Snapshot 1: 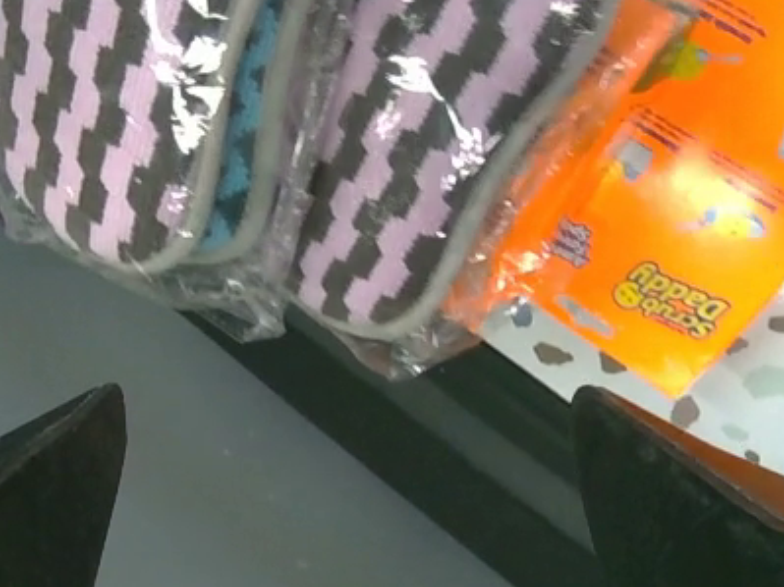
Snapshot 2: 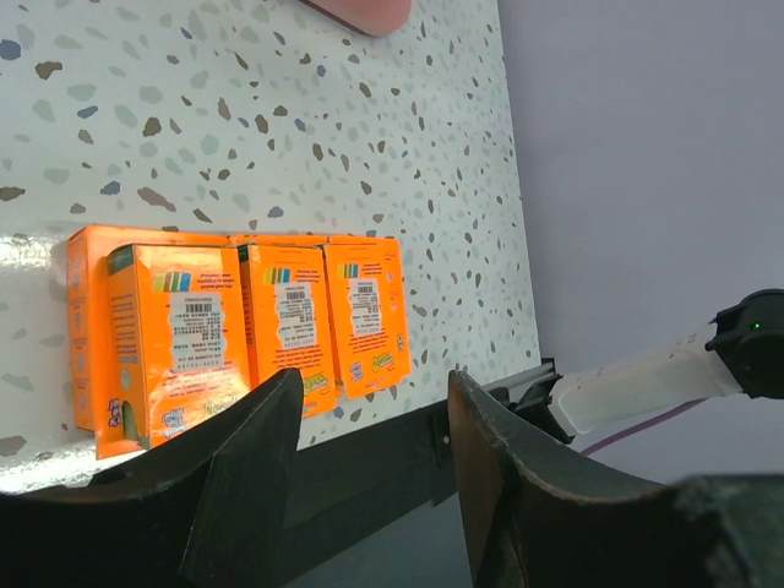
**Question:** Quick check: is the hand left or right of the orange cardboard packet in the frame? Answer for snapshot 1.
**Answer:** left

